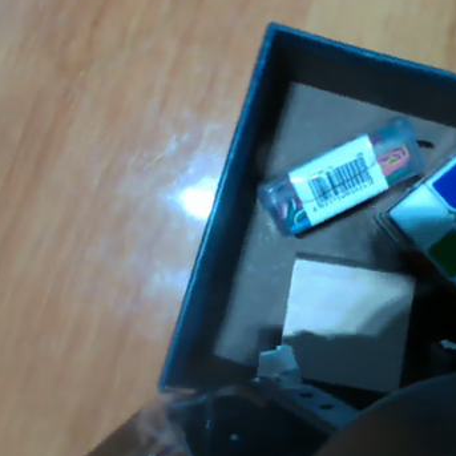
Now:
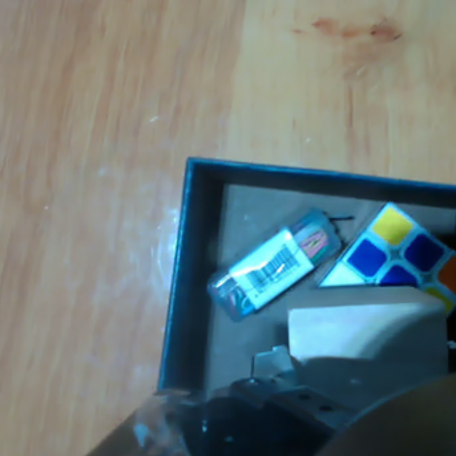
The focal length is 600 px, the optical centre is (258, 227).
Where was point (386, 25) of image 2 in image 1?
out of view
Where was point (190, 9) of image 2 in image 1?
out of view
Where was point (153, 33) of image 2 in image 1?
out of view
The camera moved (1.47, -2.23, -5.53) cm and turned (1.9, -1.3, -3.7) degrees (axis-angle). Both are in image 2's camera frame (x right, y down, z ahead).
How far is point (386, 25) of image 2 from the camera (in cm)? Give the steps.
Same point in image 1: out of view, so can't triangulate
Depth ≈ 35.1 cm
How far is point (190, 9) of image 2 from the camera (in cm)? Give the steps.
Same point in image 1: out of view, so can't triangulate
Depth ≈ 35.8 cm
